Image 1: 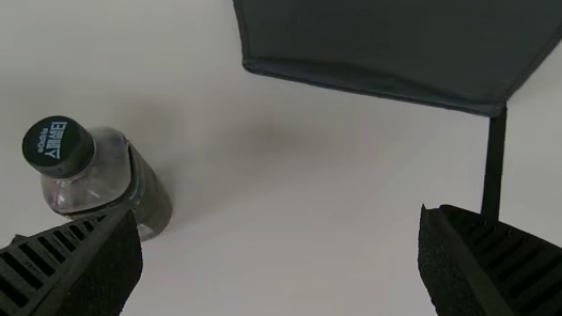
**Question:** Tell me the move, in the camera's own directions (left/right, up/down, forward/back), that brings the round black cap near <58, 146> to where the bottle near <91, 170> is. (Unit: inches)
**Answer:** 0.4 in to the right, 0.6 in down and 0.9 in forward

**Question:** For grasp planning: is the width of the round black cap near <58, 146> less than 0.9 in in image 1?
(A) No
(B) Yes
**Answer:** (A)

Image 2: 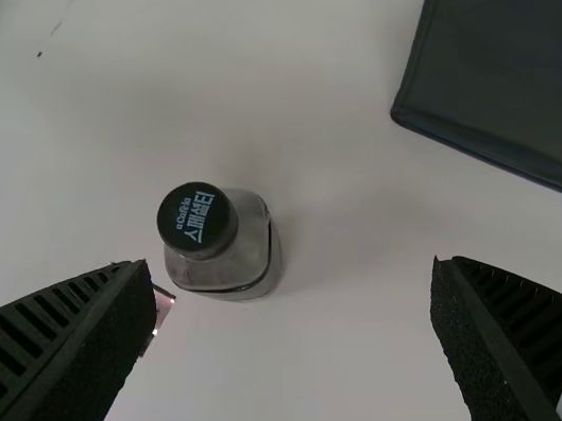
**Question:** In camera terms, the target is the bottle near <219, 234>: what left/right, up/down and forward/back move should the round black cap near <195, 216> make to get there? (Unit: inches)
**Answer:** 0.5 in to the right, 0.3 in down and 0.1 in back

